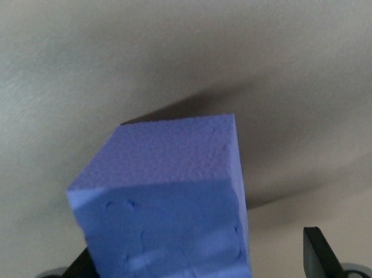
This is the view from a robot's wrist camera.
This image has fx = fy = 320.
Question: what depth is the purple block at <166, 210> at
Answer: Roughly 4.1 inches.

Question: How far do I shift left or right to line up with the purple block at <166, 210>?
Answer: 0.5 inches to the left.

